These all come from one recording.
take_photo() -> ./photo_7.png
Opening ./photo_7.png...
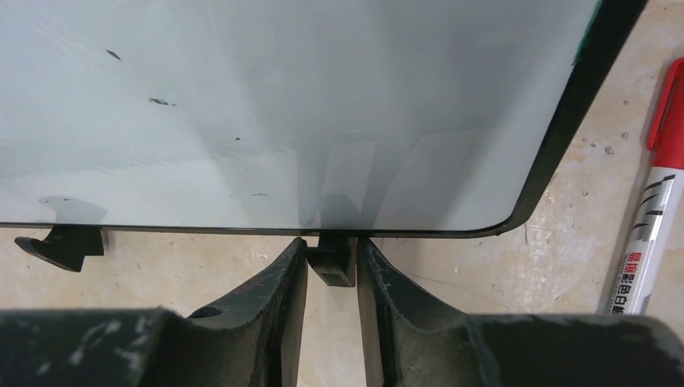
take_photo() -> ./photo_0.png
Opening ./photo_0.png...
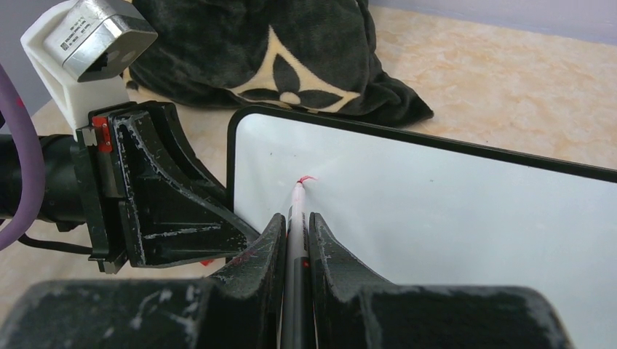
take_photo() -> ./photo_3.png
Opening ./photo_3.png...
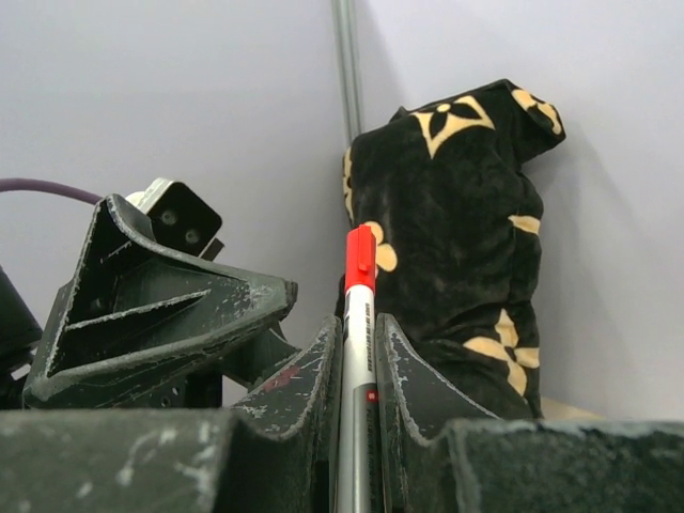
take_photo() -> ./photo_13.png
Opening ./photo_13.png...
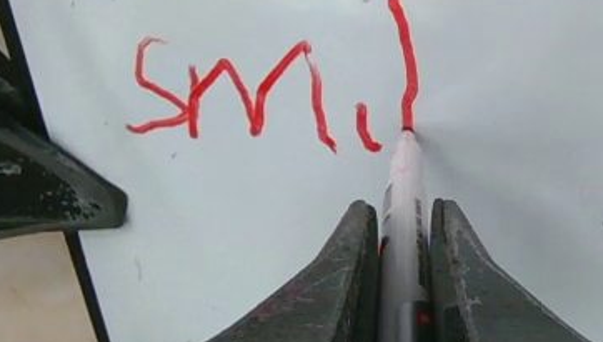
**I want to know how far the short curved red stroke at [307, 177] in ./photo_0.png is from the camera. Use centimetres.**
I'd say 19.4 cm.

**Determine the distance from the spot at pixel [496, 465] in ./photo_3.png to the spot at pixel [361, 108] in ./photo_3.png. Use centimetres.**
Straight line: 101.5 cm.

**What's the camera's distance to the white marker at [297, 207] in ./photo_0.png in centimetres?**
Its depth is about 16.1 cm.

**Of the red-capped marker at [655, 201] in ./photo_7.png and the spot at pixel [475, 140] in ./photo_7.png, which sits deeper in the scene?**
the red-capped marker at [655, 201] in ./photo_7.png

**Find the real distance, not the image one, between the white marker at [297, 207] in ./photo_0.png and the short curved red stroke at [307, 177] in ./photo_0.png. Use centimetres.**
Best guess: 3.6 cm.

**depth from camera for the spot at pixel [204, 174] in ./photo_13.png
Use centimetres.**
I'd say 23.7 cm.

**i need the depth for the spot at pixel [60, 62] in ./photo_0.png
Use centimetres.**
Somewhere near 15.6 cm.

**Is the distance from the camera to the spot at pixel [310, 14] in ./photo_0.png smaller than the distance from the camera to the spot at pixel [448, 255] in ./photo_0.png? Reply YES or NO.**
NO

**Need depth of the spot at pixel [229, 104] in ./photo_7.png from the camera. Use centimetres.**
8.2 cm, roughly.

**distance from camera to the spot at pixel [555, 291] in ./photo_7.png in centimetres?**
14.3 cm from the camera.

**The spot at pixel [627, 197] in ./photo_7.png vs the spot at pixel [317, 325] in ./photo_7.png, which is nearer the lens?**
That would be the spot at pixel [627, 197] in ./photo_7.png.

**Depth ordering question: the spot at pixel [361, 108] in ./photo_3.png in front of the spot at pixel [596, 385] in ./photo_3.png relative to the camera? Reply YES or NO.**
NO

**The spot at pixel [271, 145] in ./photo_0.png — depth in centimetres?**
Roughly 19.2 cm.

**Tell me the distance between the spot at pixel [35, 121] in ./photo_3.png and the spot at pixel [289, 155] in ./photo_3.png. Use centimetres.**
They're about 40.0 cm apart.

